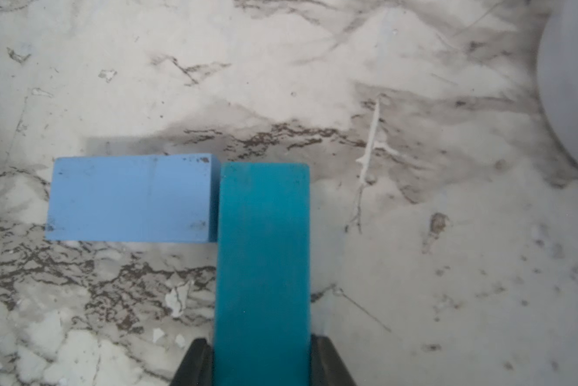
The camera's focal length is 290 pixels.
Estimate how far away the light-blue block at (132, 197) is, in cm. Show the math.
Real size ≈ 2.8 cm
Edges: (132, 241), (133, 155)
Apparent size = √((133 - 132)² + (241 - 155)²) = 86 px
Distance from the camera = focal length × real size / apparent size = 290 × 2.8 / 86 = 9.4 cm
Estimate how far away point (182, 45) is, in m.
0.125
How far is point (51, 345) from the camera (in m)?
0.112
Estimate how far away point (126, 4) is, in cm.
13.2
